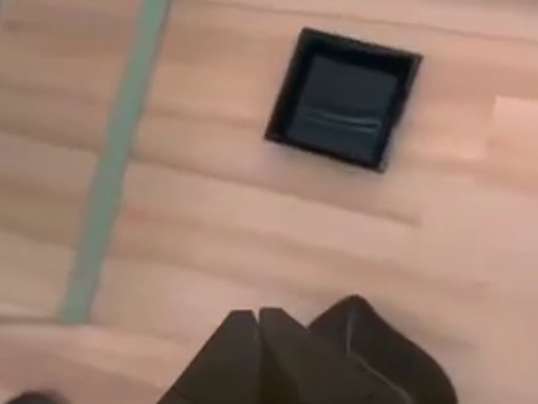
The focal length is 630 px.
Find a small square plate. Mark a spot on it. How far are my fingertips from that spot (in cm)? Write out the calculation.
Where the fingertips would meet: pixel (261, 335), depth ≈ 10.9 cm
Small square plate: pixel (342, 99), depth ≈ 31.9 cm
Forward = object depth - fingertip depth = 31.9 - 10.9 = 21.0 cm
Right of the fingertips ≈ 6.2 cm
Down from the fingertips ≈ -8.5 cm
Total distance = √(forward² + right² + down²) = √(21.0² + 6.2² + (-8.5)²) = 23.5 cm
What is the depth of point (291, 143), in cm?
31.4
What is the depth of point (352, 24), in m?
0.326
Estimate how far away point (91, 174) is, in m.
0.353
